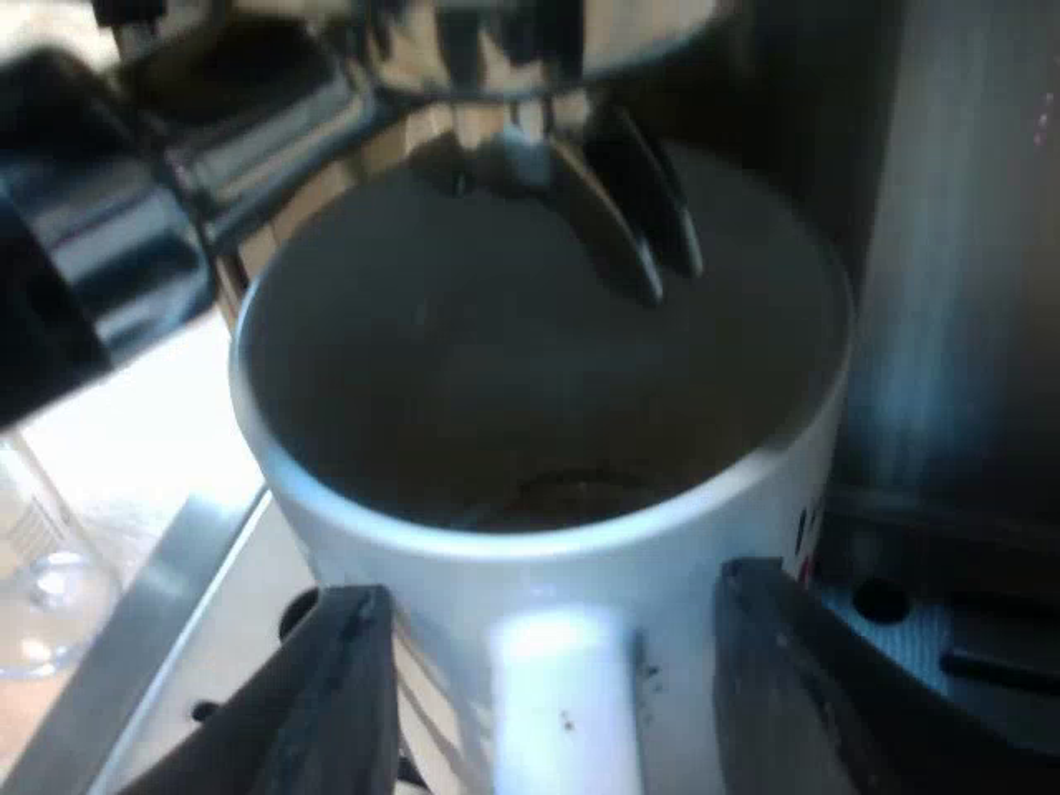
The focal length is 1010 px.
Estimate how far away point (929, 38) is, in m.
0.143
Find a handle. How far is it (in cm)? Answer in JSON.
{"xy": [565, 736], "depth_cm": 10.9}
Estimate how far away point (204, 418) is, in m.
0.339
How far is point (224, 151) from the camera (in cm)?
8.9
